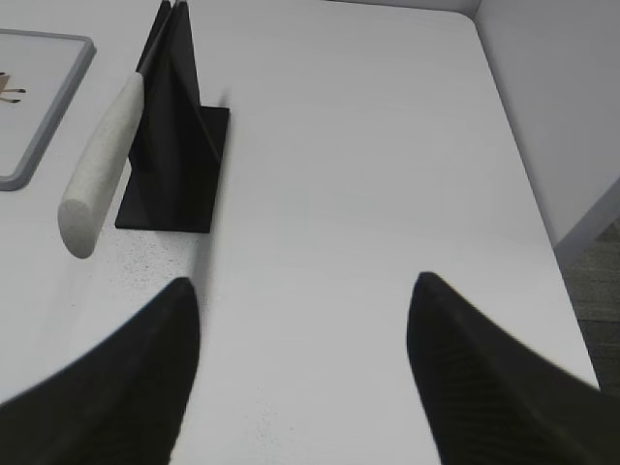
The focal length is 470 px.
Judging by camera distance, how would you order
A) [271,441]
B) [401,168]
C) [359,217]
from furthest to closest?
[401,168] > [359,217] > [271,441]

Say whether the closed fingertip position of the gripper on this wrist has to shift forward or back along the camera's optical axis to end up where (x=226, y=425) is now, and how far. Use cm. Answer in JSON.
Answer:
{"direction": "forward", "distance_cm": 19.9}

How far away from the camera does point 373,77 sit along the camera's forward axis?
1.816ft

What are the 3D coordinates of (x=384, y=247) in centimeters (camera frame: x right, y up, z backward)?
(6.3, -2.9, -41.4)

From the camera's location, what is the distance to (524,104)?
0.504m

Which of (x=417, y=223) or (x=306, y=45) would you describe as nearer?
(x=417, y=223)

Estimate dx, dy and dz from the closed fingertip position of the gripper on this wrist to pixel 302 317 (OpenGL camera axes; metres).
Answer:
(-0.006, -0.055, -0.249)

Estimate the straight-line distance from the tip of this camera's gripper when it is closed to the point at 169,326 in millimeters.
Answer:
38

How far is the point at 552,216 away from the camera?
43.8cm

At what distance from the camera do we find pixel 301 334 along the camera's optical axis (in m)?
0.361

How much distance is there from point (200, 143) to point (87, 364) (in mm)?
365

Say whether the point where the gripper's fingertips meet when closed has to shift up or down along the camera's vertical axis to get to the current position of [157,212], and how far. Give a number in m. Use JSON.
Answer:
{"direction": "up", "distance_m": 0.027}

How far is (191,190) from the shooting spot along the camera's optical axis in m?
0.427

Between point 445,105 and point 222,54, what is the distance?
262 mm

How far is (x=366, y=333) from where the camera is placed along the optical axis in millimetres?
366

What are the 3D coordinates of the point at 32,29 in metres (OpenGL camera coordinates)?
(-0.322, 0.213, -0.552)

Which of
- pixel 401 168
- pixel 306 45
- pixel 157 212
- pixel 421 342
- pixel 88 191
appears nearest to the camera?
pixel 421 342

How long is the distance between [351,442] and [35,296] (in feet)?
0.837

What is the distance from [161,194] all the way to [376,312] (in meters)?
0.192

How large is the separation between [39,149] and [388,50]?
1.316ft

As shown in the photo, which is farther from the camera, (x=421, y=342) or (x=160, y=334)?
(x=421, y=342)

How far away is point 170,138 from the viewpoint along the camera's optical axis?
1.225 ft

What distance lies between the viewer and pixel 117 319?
35.7 centimetres

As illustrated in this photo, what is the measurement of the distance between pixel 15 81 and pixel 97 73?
0.078 meters

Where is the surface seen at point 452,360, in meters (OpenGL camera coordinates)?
(0.027, -0.028, -0.093)

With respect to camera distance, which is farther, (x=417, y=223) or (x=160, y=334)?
(x=417, y=223)

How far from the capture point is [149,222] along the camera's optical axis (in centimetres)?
40.1
